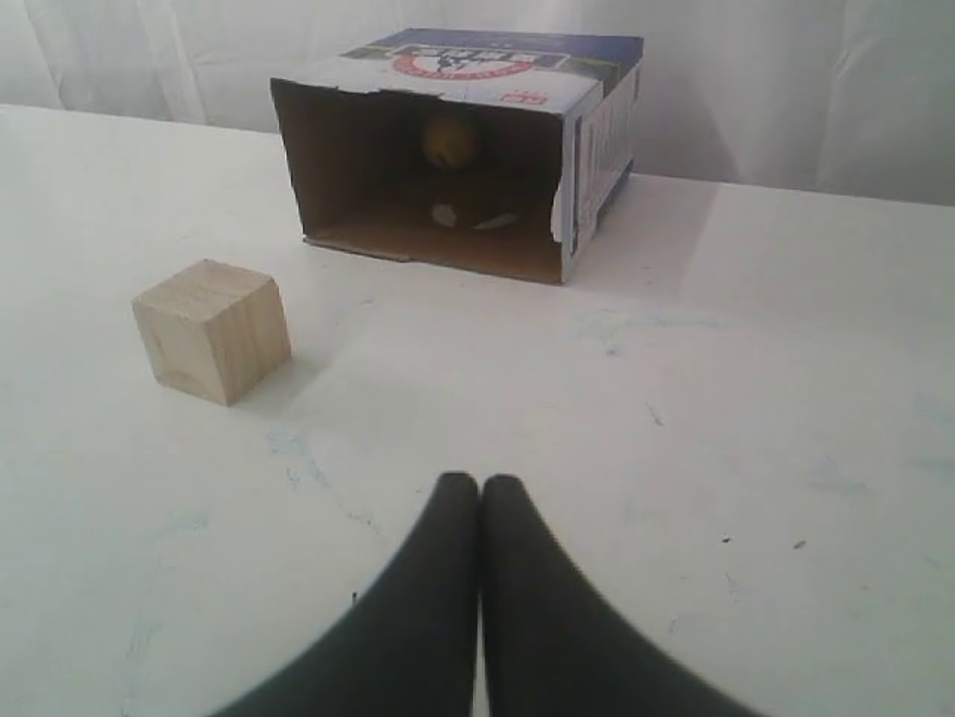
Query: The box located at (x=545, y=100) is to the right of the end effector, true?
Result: yes
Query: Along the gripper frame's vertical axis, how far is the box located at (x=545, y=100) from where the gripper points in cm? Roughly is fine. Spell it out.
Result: four centimetres up
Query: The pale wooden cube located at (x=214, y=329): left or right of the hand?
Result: left
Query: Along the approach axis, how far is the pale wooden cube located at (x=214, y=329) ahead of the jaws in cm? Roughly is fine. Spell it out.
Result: thirty-one centimetres
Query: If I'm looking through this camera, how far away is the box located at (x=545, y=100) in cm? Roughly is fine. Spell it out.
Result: fifty-one centimetres
